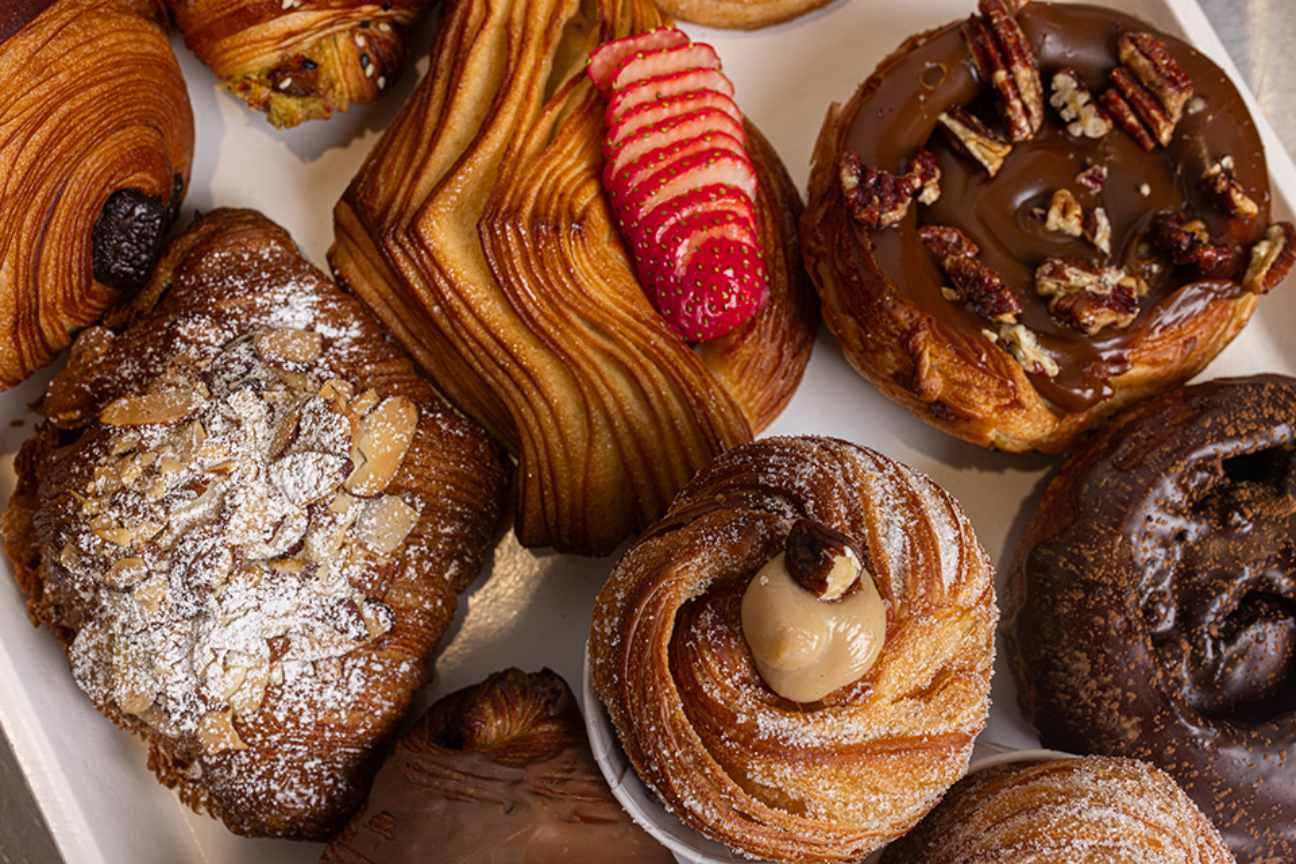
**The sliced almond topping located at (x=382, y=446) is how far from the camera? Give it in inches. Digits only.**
11.5

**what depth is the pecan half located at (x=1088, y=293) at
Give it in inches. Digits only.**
11.6

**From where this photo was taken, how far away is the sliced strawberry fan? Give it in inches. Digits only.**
11.6

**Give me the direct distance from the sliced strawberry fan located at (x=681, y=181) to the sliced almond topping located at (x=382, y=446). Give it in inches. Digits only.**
3.4

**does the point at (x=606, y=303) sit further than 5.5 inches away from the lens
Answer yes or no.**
Yes

